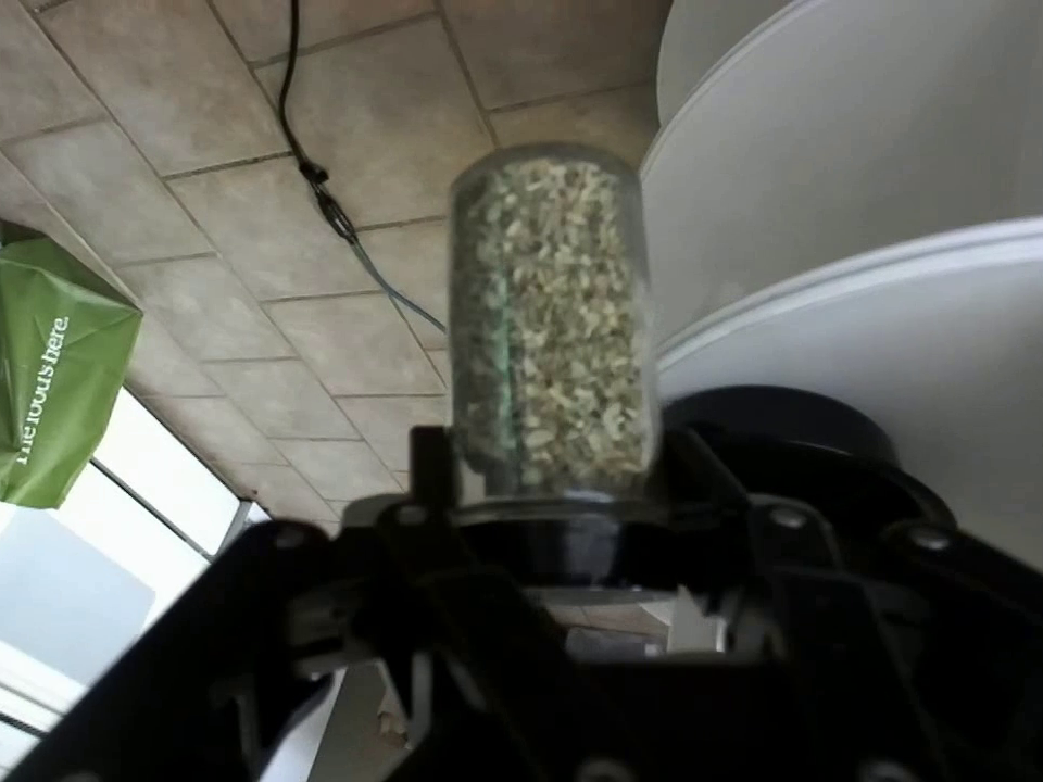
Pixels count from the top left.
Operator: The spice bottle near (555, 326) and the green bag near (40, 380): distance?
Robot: 64.5 in
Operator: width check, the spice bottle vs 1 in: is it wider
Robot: yep
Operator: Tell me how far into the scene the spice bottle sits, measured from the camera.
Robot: 5.5 in
